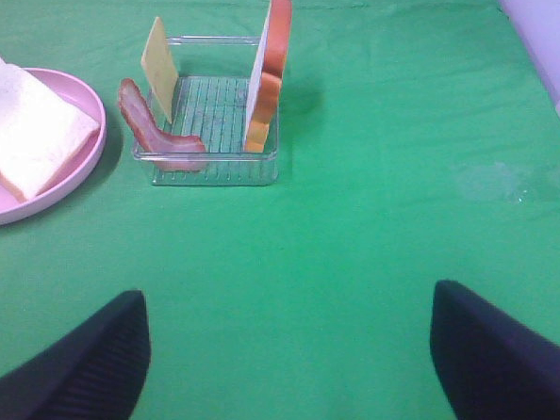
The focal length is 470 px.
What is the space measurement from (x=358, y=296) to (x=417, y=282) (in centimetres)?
5.2

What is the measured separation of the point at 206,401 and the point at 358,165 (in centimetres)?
26.1

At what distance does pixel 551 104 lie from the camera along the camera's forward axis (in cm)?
53.3

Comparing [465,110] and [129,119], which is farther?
[465,110]

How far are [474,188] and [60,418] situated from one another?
1.450 feet

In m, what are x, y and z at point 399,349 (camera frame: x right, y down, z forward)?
(0.090, 0.105, 0.359)

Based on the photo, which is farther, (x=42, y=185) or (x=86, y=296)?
(x=42, y=185)

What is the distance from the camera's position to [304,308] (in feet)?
1.241

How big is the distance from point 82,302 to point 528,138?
459 mm

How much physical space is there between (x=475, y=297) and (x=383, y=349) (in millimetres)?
268

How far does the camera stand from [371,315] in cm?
37.5

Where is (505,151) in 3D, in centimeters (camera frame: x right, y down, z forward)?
(23.3, -6.1, 48.5)

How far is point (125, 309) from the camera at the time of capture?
10.4 cm

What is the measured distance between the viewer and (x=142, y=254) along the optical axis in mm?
407

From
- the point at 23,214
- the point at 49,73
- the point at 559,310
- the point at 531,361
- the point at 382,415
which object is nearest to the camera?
the point at 531,361

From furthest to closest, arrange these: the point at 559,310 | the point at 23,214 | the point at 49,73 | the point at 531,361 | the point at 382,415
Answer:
the point at 49,73 → the point at 23,214 → the point at 559,310 → the point at 382,415 → the point at 531,361

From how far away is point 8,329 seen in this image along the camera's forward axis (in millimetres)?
367

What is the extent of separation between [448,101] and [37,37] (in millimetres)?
509

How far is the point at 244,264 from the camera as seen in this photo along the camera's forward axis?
1.320 feet

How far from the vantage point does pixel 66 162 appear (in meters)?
0.465

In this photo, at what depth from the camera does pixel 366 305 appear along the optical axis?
380 mm

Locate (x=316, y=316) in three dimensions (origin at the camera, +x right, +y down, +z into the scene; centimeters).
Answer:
(2.9, 8.4, 37.4)
